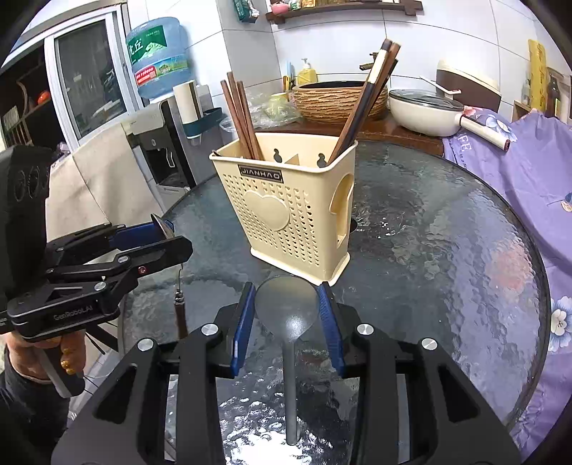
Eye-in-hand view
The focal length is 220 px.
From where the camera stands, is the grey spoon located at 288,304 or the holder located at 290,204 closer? grey spoon
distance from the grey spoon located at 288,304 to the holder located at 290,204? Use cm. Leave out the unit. 9.8
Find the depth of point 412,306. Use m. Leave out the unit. 0.213
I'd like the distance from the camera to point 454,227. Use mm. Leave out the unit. 283
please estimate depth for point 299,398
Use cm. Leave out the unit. 16.7
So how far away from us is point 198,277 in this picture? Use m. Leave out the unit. 0.306
